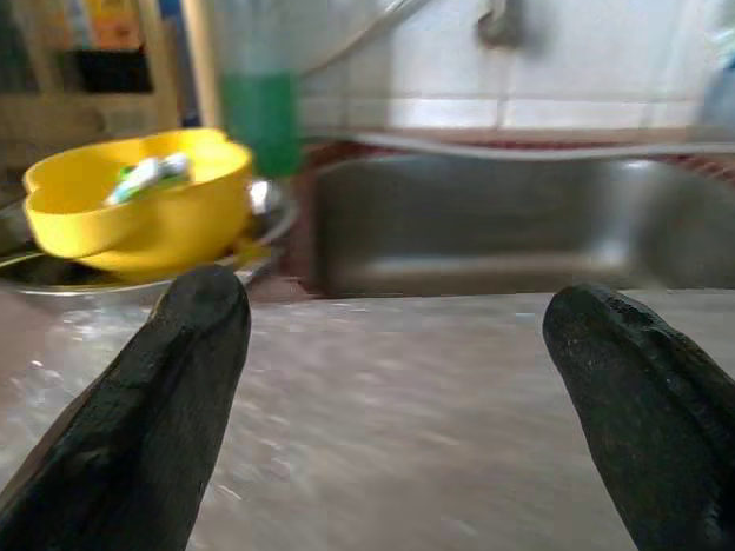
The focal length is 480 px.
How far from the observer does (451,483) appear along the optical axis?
0.134 meters

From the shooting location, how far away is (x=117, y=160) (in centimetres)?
28.8

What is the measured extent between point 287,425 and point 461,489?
0.056 meters

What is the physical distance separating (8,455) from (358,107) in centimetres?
50.2

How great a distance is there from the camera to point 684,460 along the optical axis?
0.209 feet

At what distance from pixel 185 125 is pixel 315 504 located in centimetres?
34.5

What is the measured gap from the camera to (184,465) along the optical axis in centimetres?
7.0

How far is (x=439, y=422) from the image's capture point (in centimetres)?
15.2

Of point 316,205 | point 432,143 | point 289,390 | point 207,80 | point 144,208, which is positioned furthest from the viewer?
point 432,143

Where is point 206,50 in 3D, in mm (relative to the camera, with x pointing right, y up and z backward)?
(-123, 173, -362)

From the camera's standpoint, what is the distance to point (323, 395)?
0.162 m

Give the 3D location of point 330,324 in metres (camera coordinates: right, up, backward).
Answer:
(-0.015, -0.020, -0.194)

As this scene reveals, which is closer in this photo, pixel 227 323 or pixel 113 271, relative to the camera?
pixel 227 323

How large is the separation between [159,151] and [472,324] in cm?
22.8

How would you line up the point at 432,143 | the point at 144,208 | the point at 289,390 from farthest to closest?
1. the point at 432,143
2. the point at 144,208
3. the point at 289,390

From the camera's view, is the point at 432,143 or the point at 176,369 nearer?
the point at 176,369

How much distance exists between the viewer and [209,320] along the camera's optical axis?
0.080m

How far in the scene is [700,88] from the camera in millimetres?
587

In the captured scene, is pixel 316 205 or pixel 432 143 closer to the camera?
pixel 316 205

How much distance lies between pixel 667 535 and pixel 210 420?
71 mm

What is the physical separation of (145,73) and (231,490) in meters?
0.345

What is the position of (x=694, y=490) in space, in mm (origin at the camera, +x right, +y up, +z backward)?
(43, -28, -62)

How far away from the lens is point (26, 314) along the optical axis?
0.672 ft
